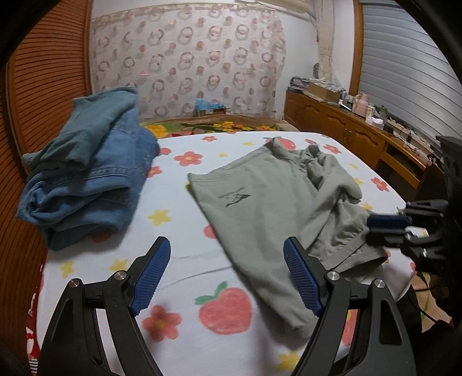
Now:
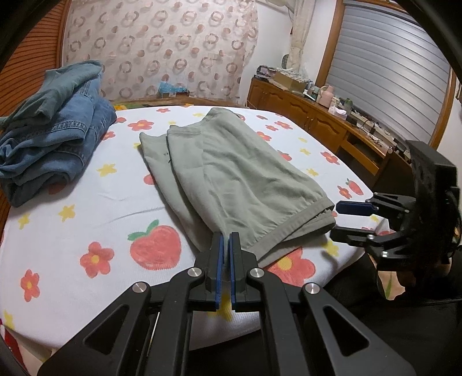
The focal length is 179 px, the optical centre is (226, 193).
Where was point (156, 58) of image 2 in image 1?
[189, 75]
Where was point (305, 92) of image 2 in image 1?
[340, 103]
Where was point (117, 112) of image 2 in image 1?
[160, 141]
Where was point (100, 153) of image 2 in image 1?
[148, 195]
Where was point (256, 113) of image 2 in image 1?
[303, 136]
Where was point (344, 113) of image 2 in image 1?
[381, 122]
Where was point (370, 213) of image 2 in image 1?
moved
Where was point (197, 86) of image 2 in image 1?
[232, 102]
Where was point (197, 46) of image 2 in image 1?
[227, 61]
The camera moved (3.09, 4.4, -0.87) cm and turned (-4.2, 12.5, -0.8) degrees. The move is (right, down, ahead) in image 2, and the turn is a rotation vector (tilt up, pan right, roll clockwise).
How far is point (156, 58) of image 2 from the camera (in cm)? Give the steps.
Same point in image 1: (189, 75)
Lens distortion: too large to triangulate
Depth ≈ 136.2 cm
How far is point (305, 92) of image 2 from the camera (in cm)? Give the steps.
Same point in image 1: (340, 103)
Lens distortion: too large to triangulate
Depth ≈ 151.0 cm
